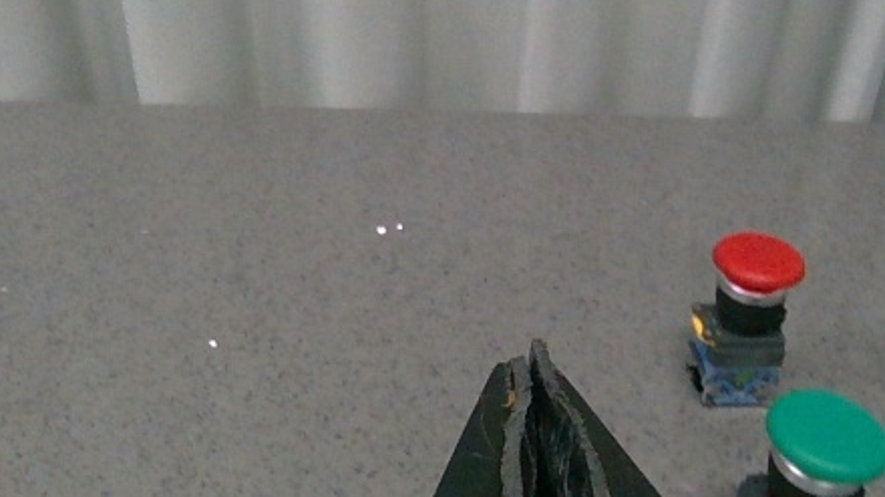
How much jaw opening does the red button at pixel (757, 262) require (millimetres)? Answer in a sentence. The real width of the red button at pixel (757, 262) is roughly 36 millimetres.
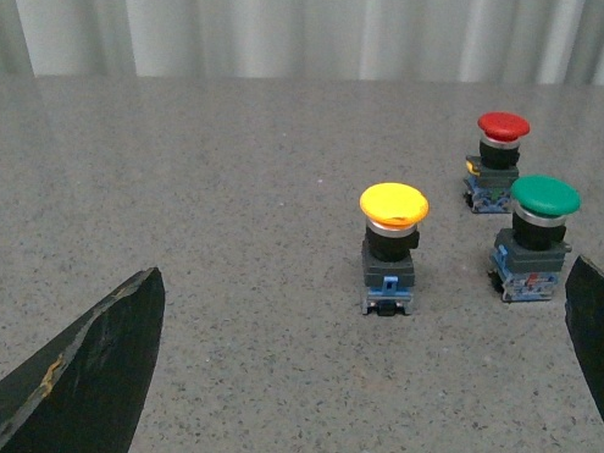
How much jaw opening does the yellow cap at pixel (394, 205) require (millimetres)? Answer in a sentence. The real width of the yellow cap at pixel (394, 205) is roughly 37 millimetres.
